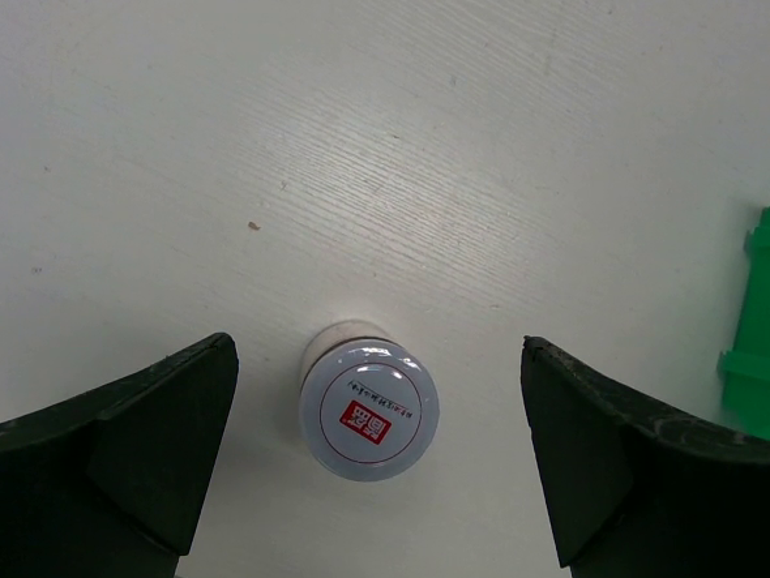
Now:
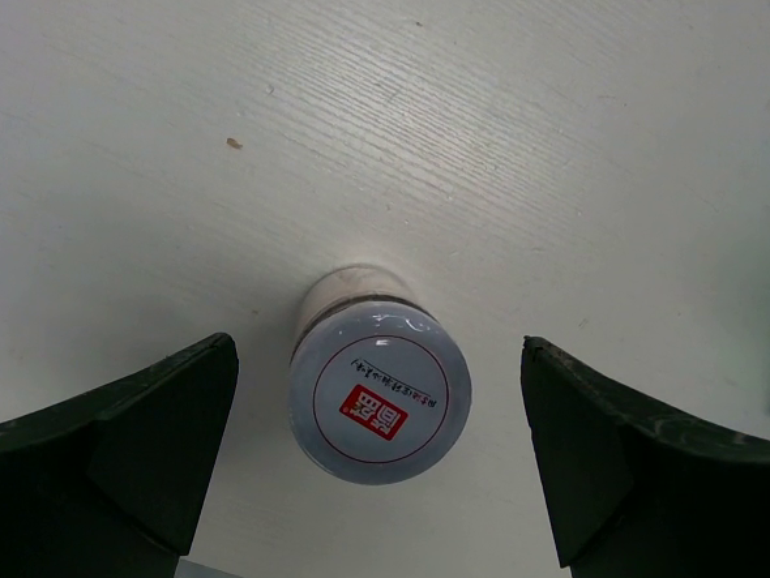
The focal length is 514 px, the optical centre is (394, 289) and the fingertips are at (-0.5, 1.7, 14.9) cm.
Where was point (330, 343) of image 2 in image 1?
[332, 369]
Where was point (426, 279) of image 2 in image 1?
[405, 331]
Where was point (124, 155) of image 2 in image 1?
[168, 236]
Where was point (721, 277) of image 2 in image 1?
[647, 327]
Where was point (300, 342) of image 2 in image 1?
[307, 375]
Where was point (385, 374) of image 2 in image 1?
[373, 392]
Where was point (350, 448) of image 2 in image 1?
[348, 450]
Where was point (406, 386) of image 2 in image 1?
[389, 402]
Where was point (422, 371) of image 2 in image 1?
[401, 389]
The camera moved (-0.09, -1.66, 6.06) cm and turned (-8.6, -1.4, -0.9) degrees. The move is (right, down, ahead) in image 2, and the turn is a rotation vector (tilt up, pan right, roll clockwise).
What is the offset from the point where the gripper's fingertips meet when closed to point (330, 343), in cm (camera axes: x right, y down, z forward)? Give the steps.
Match in image 1: (332, 369)
Lens distortion: small
Without the rotation = (332, 369) rotated by (8.6, 1.4, 0.9) degrees = (345, 290)
Disparity in y = 290 - 343 = -53 px
Pixels from centre = 290 - 289 = 1 px
Depth = (focal length * move down - pixels from centre * move ahead) / disparity = (514 * (-1.66) - 1 * 6.06) / (-53) = (-853.24 - 6.06) / (-53) = -859.3 / (-53) = 16.2 cm
Right of the camera = (x - centre x) * depth / focal length = (330 - 394) * 16.2 / 514 = -2.0 cm
Down from the camera = (y - centre y) * depth / focal length = (343 - 289) * 16.2 / 514 = 1.7 cm
From the fingertips = (right, down, depth) - fingertips = (-2.0, 1.7, 16.2) - (-0.5, 1.7, 14.9) = (-1.5, 0.0, 1.3) cm
Is that point where the fingertips would close? maybe
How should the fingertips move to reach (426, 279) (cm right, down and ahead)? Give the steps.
Match in image 1: (405, 331)
Lens distortion: small
Without the rotation = (405, 331) rotated by (8.6, 1.4, 0.9) degrees = (418, 254)
Disparity in y = 254 - 279 = -25 px
Pixels from centre = 254 - 289 = -35 px
Depth = (focal length * move down - pixels from centre * move ahead) / disparity = (514 * (-1.66) - (-35) * 6.06) / (-25) = (-853.24 - (-212.1)) / (-25) = -641.14 / (-25) = 25.6 cm
Right of the camera = (x - centre x) * depth / focal length = (426 - 394) * 25.6 / 514 = 1.6 cm
Down from the camera = (y - centre y) * depth / focal length = (279 - 289) * 25.6 / 514 = -0.5 cm
From the fingertips = (right, down, depth) - fingertips = (1.6, -0.5, 25.6) - (-0.5, 1.7, 14.9) = (2.1, -2.2, 10.7) cm
Is that point where the fingertips would close? no
